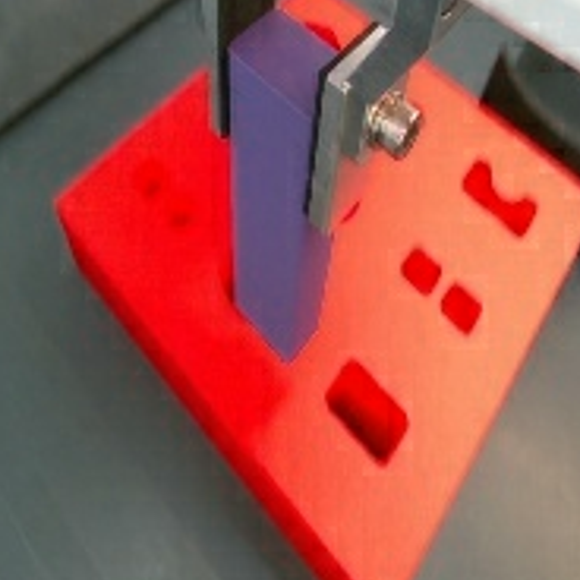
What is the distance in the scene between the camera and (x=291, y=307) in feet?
0.566

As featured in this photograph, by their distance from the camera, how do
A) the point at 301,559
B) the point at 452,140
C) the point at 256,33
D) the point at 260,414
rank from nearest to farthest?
the point at 256,33
the point at 260,414
the point at 301,559
the point at 452,140

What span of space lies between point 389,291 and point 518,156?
0.120 m

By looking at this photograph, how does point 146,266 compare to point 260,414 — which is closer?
point 260,414

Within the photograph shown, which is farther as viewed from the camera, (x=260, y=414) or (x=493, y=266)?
(x=493, y=266)

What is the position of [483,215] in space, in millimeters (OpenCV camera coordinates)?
(112, -32, 292)

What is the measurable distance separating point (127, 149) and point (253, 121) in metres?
0.174

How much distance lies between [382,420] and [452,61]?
10.49 inches

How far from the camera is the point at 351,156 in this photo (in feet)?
0.384

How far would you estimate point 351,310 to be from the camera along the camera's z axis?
0.259 m

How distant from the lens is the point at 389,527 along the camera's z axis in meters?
0.220

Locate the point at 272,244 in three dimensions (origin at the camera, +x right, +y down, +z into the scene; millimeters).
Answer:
(-6, -11, 160)

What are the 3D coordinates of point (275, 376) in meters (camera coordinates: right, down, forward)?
(-0.007, 0.031, 0.241)

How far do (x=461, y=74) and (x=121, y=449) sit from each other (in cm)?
33.9

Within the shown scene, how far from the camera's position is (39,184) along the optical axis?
32.9cm

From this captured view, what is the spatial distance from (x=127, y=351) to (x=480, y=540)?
0.683ft

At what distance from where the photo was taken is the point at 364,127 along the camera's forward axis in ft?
0.359

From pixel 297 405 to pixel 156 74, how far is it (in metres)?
0.248

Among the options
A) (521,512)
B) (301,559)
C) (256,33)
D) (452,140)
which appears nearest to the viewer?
(256,33)

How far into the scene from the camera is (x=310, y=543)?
22.8 cm

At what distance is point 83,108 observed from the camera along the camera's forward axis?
1.177 ft

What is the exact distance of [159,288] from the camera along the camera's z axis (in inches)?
9.91

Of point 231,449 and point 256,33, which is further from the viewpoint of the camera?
point 231,449
